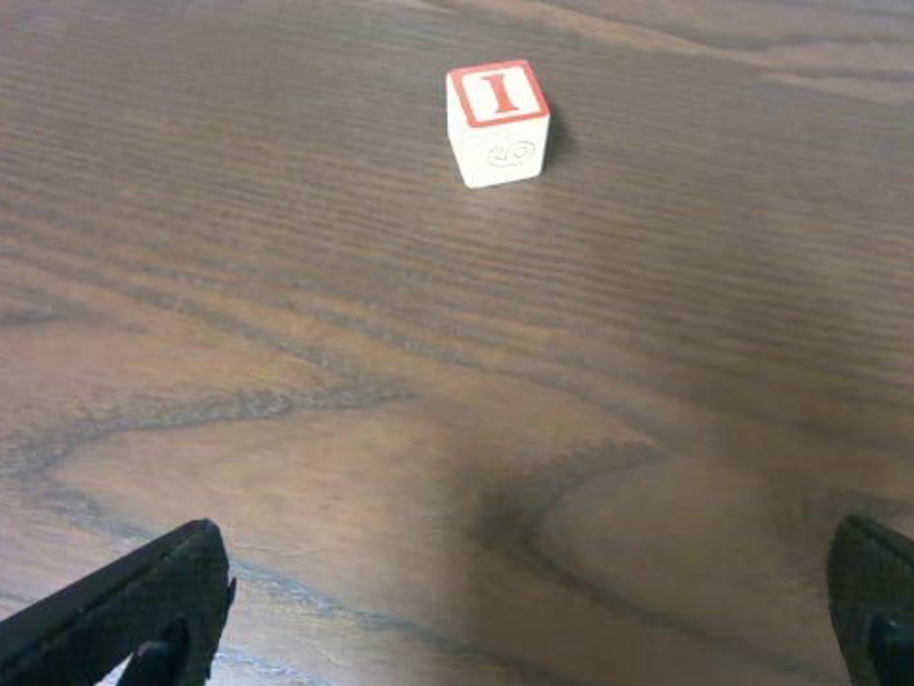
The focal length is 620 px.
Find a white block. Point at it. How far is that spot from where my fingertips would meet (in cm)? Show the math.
Where the fingertips would meet: at (516, 566), depth ≈ 9.5 cm
White block: at (496, 101), depth ≈ 21.1 cm
Ahead = object depth − fingertip depth = 21.1 − 9.5 = 11.6 cm
Right of the fingertips ≈ -0.7 cm
Down from the fingertips ≈ -11.6 cm
Distance = √(ahead² + right² + down²) = √(11.6² + (-0.7)² + (-11.6)²) = 16.4 cm
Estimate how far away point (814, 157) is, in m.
0.253
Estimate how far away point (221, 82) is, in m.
0.246
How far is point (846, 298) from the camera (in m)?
0.222
